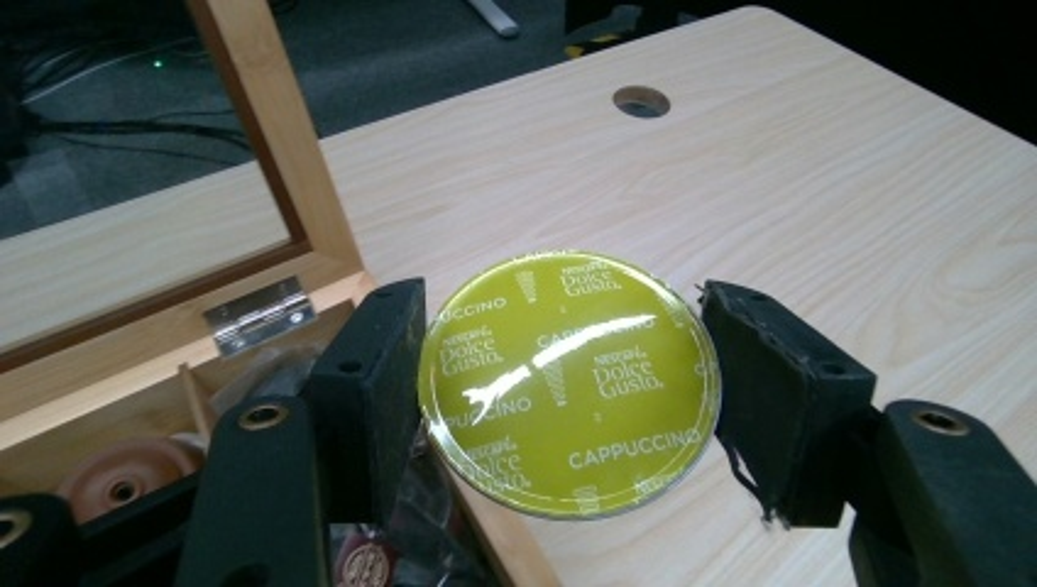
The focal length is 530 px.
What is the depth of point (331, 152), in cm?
40.6
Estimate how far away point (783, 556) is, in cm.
23.9
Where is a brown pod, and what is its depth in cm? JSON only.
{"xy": [143, 463], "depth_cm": 16.5}
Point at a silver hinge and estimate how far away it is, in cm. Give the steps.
Pixel: (265, 314)
Endpoints: (252, 295), (269, 338)
Apparent size = sqrt((269 - 252)^2 + (338 - 295)^2) = 46 px
Actual size: about 1.9 cm
Distance from the camera = focal length * actual size / apparent size = 530 * 1.9 / 46 = 21.9 cm
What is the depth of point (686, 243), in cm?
35.8
